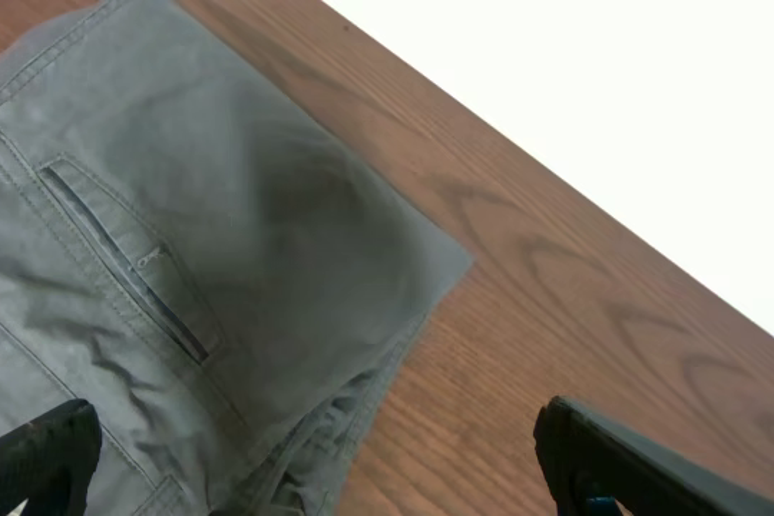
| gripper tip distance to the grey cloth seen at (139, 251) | 0.186m |
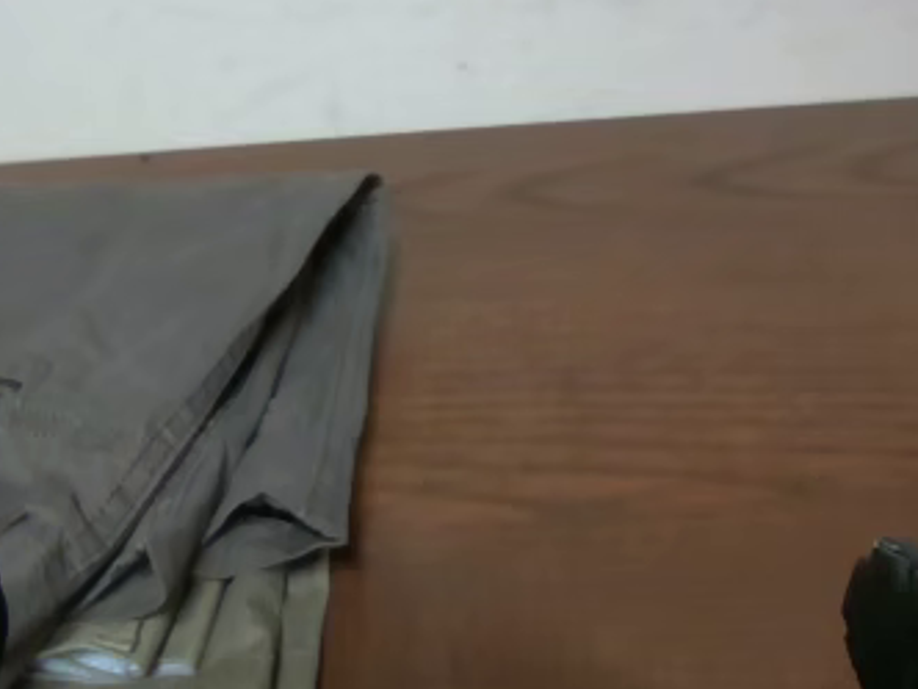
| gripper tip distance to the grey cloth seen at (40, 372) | 0.256m |
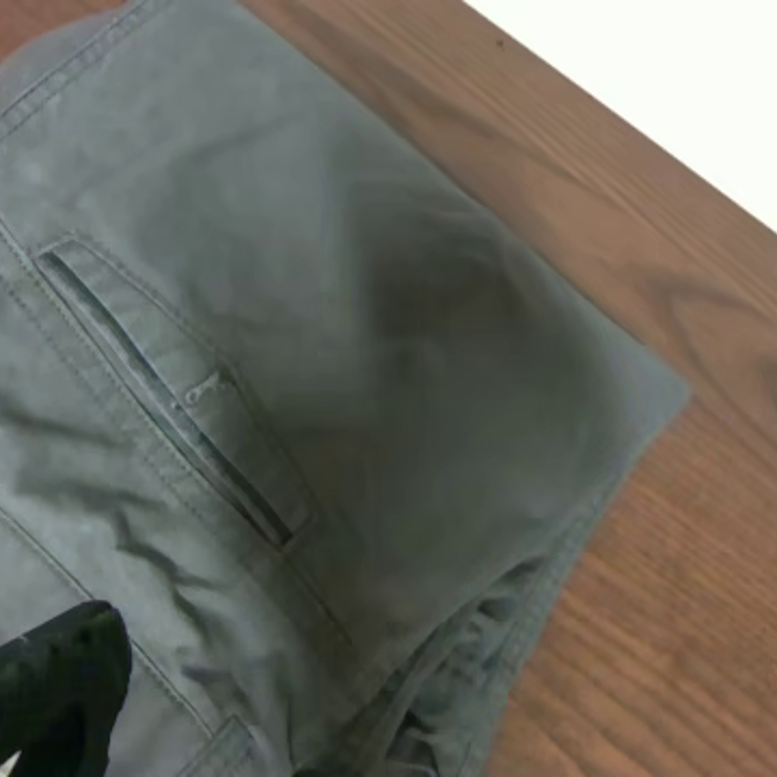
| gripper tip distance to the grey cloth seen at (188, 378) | 0.186m |
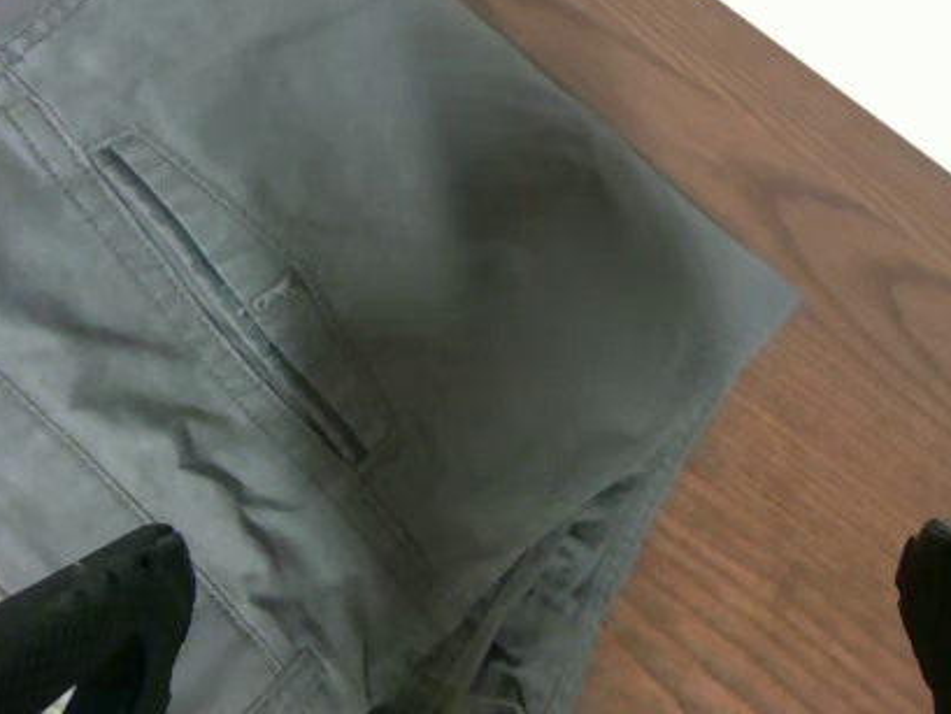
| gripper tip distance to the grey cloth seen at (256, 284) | 0.186m |
